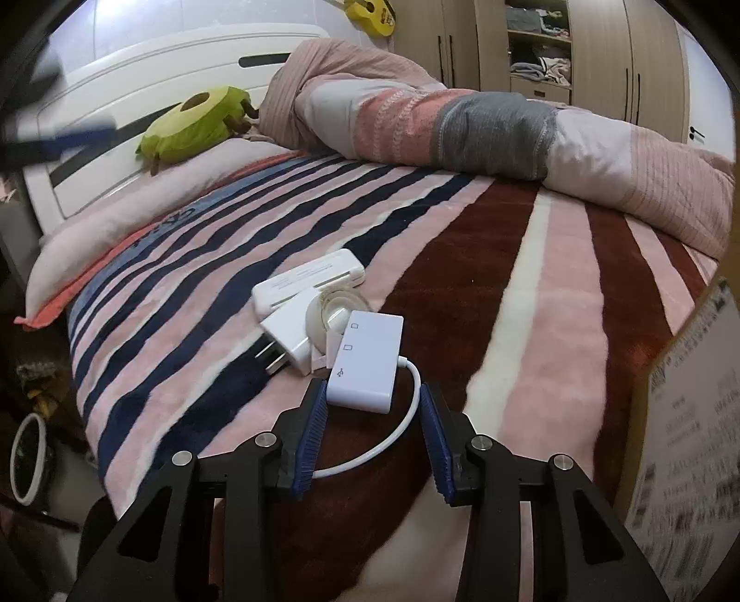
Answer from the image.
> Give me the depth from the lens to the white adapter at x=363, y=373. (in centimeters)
Roughly 11.8 cm
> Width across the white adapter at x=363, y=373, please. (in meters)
Roughly 0.027 m
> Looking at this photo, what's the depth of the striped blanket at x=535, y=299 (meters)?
Roughly 0.173 m
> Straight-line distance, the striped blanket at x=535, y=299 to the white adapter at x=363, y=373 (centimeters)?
Roughly 13.4 cm
